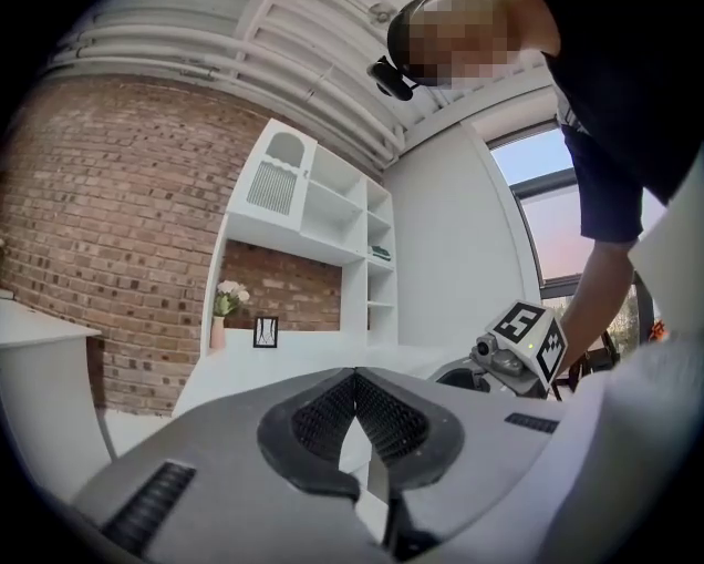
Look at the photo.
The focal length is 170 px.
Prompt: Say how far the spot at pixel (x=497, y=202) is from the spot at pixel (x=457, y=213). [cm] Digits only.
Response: 32.1

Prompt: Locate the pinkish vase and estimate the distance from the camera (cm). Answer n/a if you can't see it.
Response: (x=217, y=335), 60.4 centimeters

